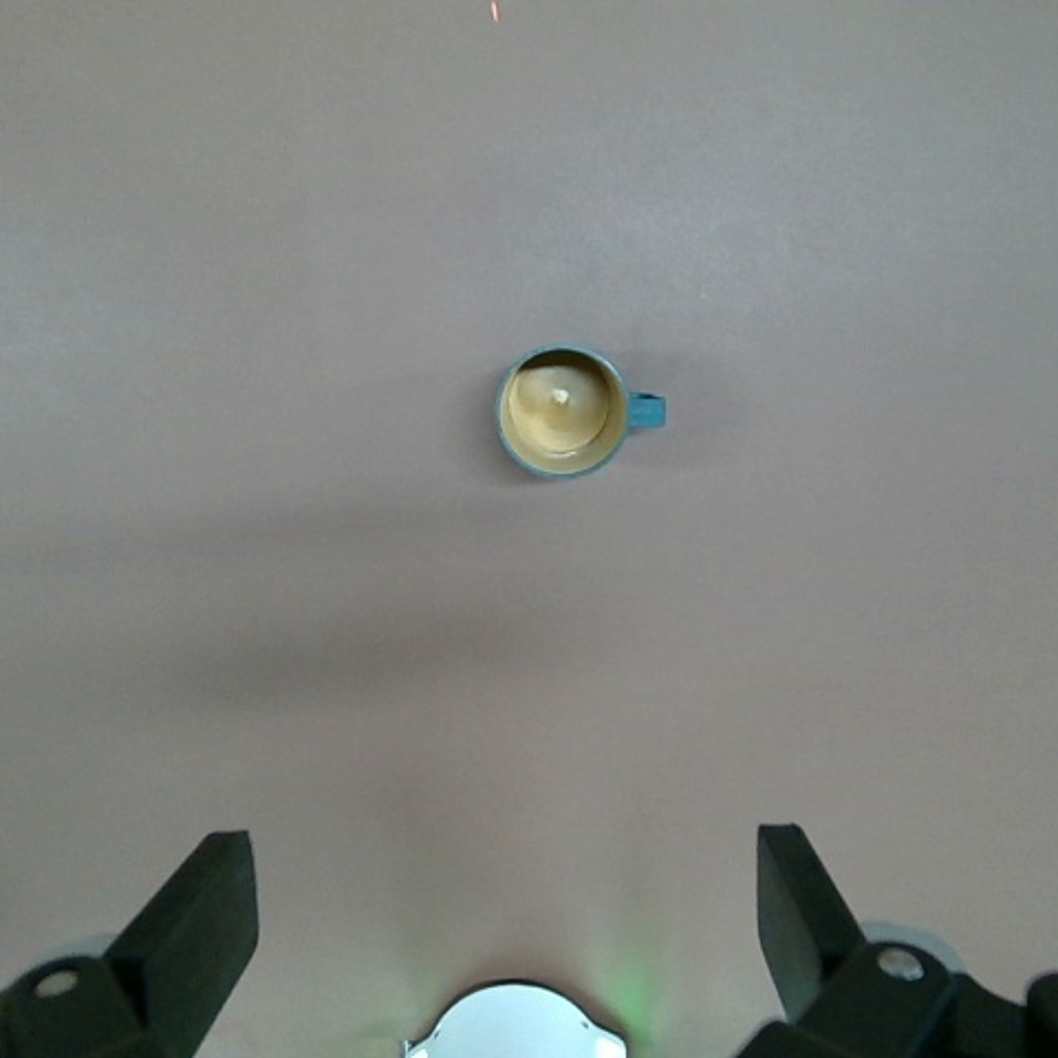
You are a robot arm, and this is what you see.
the handle at (649, 408) to the cup at (565, 408) dist ... 6 centimetres
the cup at (565, 408) width (real) ... 9 centimetres
